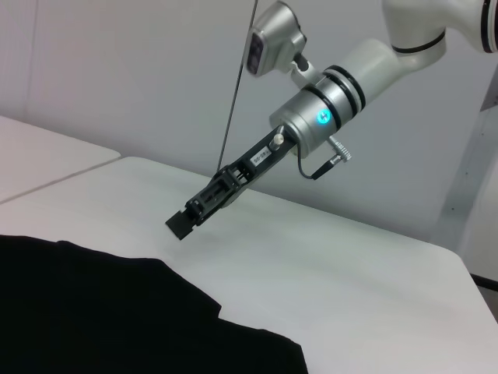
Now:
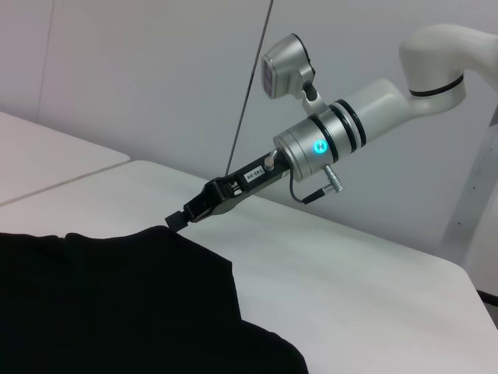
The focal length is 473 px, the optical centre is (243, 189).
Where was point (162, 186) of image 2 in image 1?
[154, 182]
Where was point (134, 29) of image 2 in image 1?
[119, 23]
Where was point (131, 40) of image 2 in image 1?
[117, 34]
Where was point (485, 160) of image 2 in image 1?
[478, 144]
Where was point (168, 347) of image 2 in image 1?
[164, 346]
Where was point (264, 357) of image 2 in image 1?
[261, 351]
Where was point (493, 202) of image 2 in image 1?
[487, 185]
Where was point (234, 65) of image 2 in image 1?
[222, 56]
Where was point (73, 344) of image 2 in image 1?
[67, 347]
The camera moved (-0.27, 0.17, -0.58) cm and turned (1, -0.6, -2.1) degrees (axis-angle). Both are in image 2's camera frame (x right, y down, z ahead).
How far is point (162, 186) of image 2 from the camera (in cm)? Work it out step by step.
Same point in image 1: (154, 182)
Lens distortion: small
Corrected for the turn = (154, 182) rotated by (-1, 0.6, 2.1) degrees = (159, 187)
Parallax in x = 159 - 162 = -3 px, too small to triangulate
Depth by eye ≈ 74.1 cm
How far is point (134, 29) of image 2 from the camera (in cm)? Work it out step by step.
Same point in image 1: (119, 23)
Lens distortion: small
Corrected for the turn = (119, 23) rotated by (-1, 0.6, 2.1) degrees = (131, 28)
Parallax in x = 131 - 134 = -3 px, too small to triangulate
Depth by eye ≈ 83.5 cm
